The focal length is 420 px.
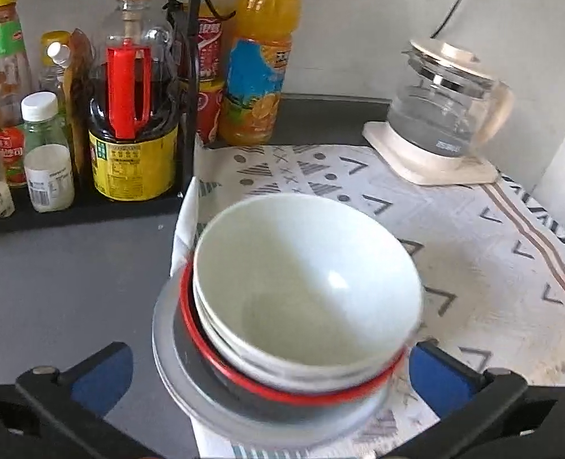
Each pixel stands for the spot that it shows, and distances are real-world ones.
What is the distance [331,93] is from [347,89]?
0.103 ft

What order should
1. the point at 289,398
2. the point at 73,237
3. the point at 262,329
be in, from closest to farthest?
the point at 289,398 < the point at 262,329 < the point at 73,237

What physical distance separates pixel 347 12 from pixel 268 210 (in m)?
0.457

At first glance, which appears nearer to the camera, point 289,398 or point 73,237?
point 289,398

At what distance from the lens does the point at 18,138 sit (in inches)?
15.54

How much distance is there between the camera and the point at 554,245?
600mm

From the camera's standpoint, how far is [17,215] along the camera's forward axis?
0.407 metres

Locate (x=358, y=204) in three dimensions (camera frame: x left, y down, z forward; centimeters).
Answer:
(-10.4, -3.5, 57.0)

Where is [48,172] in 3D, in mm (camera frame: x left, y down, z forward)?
(253, -63, 402)

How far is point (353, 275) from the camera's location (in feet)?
1.078

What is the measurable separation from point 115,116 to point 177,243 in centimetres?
14.4

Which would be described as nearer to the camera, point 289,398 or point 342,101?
point 289,398

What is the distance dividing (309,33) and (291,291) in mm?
457

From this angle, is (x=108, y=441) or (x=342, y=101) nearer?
(x=108, y=441)

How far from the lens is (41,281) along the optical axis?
1.243ft

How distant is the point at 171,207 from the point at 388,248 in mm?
273

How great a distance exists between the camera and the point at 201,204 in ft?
1.650

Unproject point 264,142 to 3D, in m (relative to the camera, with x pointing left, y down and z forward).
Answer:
(0.026, -0.131, 0.624)

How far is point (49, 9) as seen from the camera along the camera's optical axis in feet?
1.403

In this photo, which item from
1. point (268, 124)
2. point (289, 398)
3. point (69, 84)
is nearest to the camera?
point (289, 398)

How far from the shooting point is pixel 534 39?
0.775m

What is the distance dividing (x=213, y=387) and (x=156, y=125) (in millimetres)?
270

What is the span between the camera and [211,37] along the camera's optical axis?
507mm
